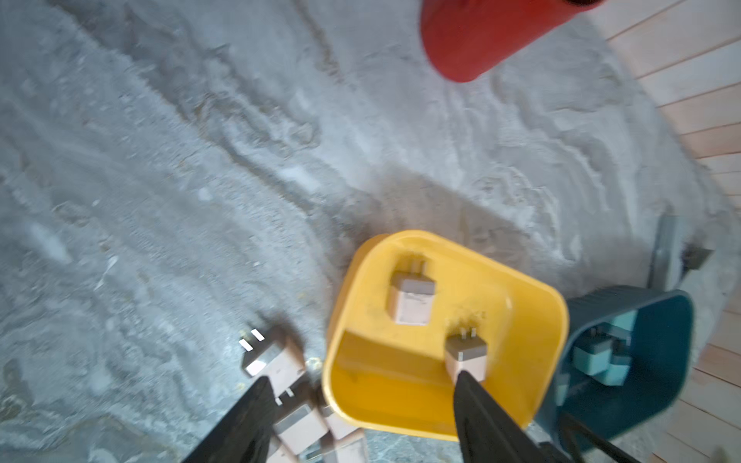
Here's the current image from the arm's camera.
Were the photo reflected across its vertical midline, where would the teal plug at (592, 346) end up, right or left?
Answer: Left
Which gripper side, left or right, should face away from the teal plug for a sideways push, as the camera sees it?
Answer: Left
